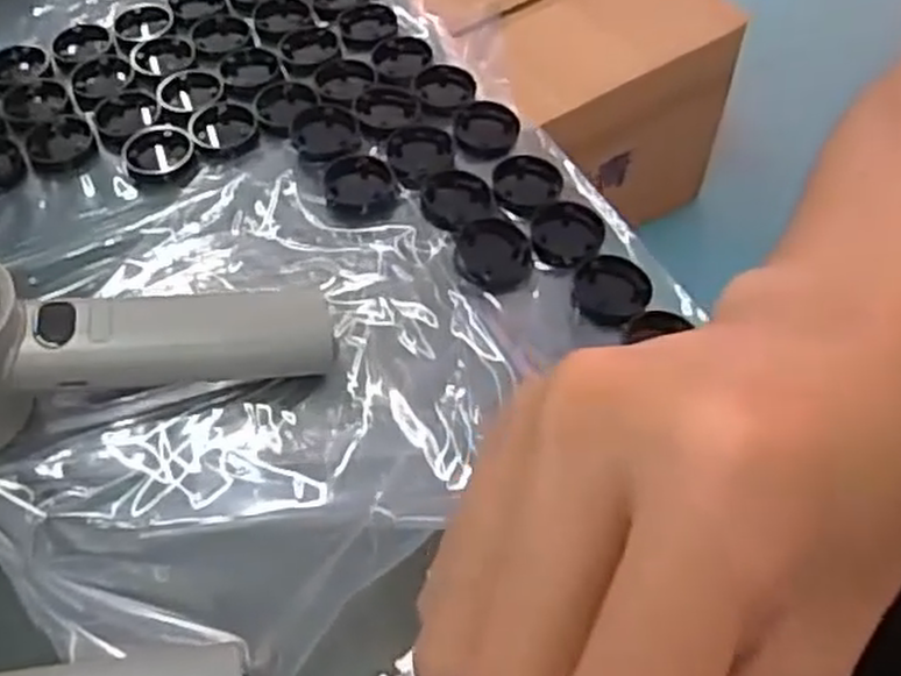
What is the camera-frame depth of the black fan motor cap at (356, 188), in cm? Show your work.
Opposite edges: (323, 188), (399, 188)
Actual span parallel to the image plane ≈ 3.2 cm
Span in pixels = 399 − 323 = 76 px
Focal length ≈ 890 px
Depth = focal length × actual span ÷ span in pixels = 890 × 3.2 ÷ 76 = 37.5 cm
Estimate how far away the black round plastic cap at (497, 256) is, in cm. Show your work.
Opposite edges: (453, 256), (532, 256)
Actual span parallel to the image plane ≈ 3.2 cm
Span in pixels = 532 − 453 = 79 px
Depth = focal length × actual span ÷ span in pixels = 890 × 3.2 ÷ 79 = 36.1 cm
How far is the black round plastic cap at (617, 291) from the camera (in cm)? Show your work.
Opposite edges: (572, 291), (652, 291)
Actual span parallel to the image plane ≈ 3.2 cm
Span in pixels = 652 − 572 = 80 px
Depth = focal length × actual span ÷ span in pixels = 890 × 3.2 ÷ 80 = 35.6 cm
